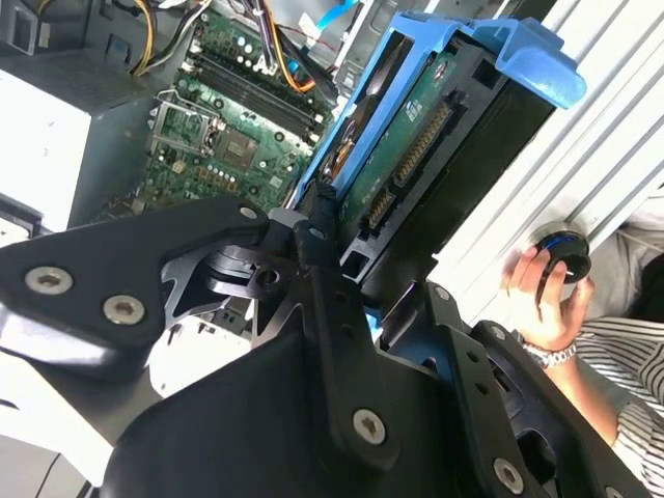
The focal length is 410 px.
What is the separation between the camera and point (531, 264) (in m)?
0.496

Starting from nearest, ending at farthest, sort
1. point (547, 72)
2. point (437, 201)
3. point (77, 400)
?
point (77, 400) < point (547, 72) < point (437, 201)

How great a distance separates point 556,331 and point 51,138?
57.3 centimetres

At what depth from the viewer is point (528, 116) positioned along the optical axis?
4.34 inches

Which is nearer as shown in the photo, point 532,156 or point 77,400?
point 77,400

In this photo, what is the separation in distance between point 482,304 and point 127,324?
1.886 feet

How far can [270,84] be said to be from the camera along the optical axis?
1.406ft

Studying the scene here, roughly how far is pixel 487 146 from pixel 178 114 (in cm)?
42.4

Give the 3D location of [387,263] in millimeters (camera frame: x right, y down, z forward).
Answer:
(19, 5, 134)

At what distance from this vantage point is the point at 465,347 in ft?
0.316

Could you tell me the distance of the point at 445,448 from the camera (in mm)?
75

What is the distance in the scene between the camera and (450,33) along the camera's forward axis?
0.120 meters

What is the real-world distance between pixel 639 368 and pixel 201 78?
85.2cm

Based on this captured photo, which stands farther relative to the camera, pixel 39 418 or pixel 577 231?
pixel 577 231

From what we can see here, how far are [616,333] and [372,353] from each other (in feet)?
2.834

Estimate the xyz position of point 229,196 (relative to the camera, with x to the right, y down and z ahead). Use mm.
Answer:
(-27, -14, 111)

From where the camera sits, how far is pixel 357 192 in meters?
0.146

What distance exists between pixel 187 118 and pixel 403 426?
0.463 metres

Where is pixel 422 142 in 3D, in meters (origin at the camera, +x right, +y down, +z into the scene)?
(0.027, -0.030, 0.118)

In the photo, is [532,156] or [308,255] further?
[532,156]

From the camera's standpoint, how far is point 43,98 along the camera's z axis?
32.3cm

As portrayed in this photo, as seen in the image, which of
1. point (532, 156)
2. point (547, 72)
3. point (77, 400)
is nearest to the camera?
point (77, 400)

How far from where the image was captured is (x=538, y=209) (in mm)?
503
